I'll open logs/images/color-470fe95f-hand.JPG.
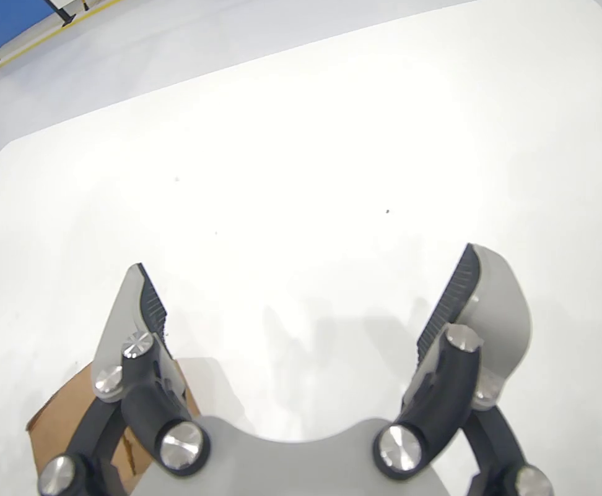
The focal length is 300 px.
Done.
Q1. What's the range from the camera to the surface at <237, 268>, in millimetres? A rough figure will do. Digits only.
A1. 285

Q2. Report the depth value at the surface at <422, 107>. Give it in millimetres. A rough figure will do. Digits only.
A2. 291

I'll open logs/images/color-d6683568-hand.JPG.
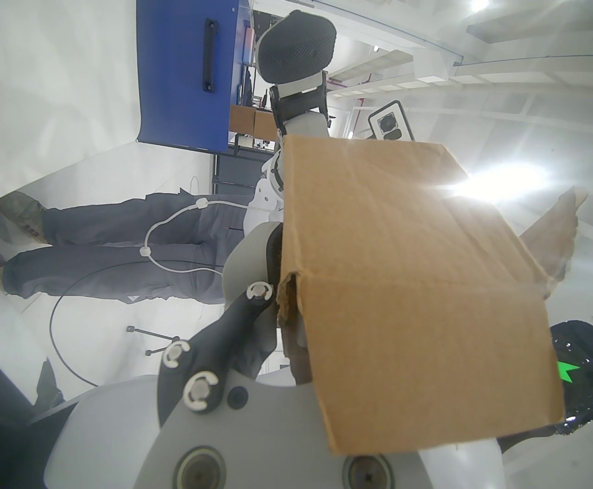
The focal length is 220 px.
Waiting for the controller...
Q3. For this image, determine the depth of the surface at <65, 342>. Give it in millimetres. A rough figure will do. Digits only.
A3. 1080

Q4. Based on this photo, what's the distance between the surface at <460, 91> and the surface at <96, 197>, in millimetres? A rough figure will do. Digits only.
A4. 6724

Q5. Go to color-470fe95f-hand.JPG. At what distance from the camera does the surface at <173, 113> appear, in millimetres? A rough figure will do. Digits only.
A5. 410

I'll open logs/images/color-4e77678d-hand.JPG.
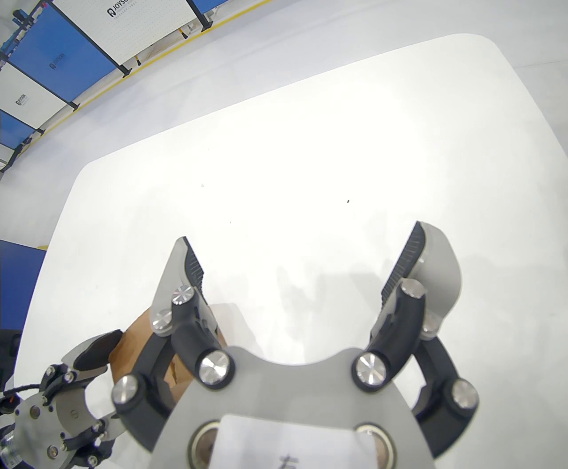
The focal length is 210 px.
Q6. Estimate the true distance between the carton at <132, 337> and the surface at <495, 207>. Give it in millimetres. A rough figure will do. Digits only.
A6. 382

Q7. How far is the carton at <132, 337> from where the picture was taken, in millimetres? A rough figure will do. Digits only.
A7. 199

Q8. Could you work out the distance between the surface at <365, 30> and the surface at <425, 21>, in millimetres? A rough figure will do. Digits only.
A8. 364

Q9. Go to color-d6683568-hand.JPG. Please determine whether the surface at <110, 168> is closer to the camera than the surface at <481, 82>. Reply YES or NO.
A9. YES

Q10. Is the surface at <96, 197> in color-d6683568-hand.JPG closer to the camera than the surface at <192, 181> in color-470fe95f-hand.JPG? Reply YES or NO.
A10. NO

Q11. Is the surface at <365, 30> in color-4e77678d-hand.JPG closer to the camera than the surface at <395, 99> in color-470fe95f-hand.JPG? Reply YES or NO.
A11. NO

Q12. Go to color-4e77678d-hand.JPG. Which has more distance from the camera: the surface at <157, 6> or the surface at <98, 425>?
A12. surface at <157, 6>

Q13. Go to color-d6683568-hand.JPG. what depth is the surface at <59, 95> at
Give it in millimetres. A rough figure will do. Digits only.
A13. 248

